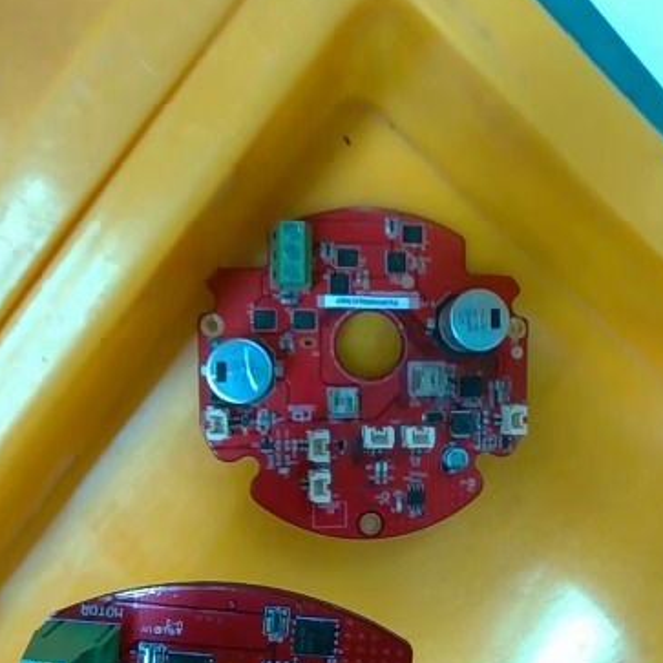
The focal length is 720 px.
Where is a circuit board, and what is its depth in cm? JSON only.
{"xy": [271, 371], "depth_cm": 17.9}
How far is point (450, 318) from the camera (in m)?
0.19
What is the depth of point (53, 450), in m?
0.17
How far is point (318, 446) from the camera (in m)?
0.20
